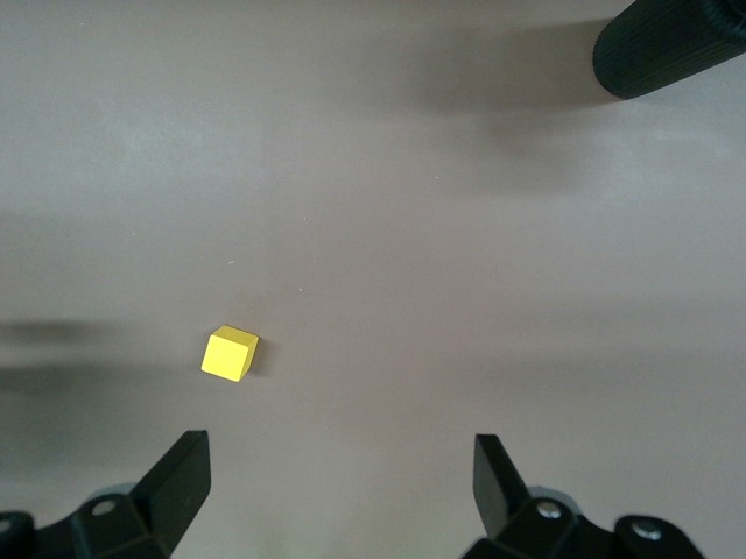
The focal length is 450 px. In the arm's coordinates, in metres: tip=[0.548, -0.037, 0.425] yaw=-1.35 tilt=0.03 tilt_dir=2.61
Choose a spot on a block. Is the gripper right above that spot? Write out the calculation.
Block: pixel (231, 346)
Spot straight below the gripper: (371, 281)
Error right in the image ≈ -0.172 m
Error up in the image ≈ -0.073 m
Image right, in the arm's axes = (cos(yaw), sin(yaw)) = (cos(-1.35), sin(-1.35)) = (0.219, -0.976)
Image up, in the arm's axes = (-sin(yaw), cos(yaw)) = (0.976, 0.219)
Move = error right * image right + error up * image up = -0.172 * (0.219, -0.976) + (-0.073) * (0.976, 0.219) = (-0.109, 0.152) m
New position = tip + move = (0.548, -0.037) + (-0.109, 0.152) = (0.439, 0.115) m
Length of the move = sqrt((-0.109)^2 + 0.152^2) = 0.187 m
Lined up (within 0.02 m)? 0.187 >= 0.02, so no
